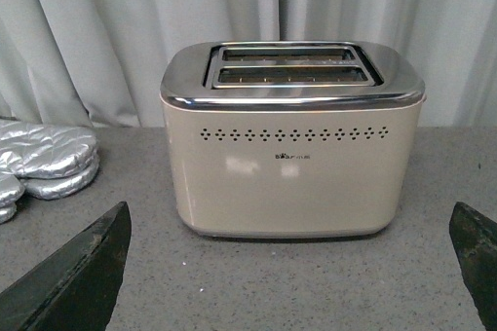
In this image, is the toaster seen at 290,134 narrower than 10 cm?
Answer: nope
